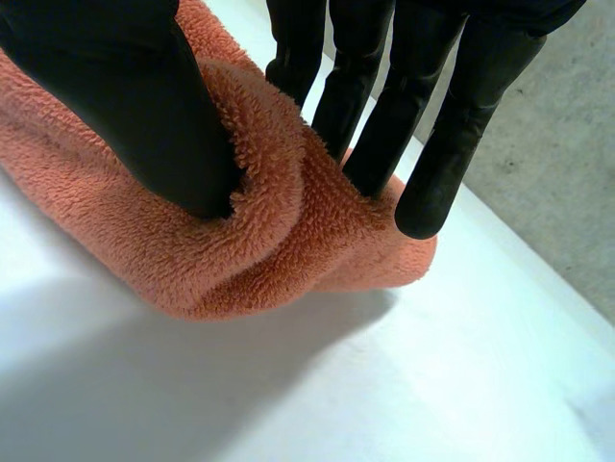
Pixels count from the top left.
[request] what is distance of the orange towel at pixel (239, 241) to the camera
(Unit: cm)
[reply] Roughly 10.6 centimetres.
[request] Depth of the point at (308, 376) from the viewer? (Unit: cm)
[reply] The camera is 17.8 centimetres from the point at (308, 376).
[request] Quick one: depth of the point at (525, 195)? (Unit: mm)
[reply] 638 millimetres or so.
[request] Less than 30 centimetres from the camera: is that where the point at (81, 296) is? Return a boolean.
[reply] True
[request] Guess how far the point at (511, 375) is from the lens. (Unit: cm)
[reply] Roughly 28.5 centimetres from the viewpoint.
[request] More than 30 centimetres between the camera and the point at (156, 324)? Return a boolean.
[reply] False
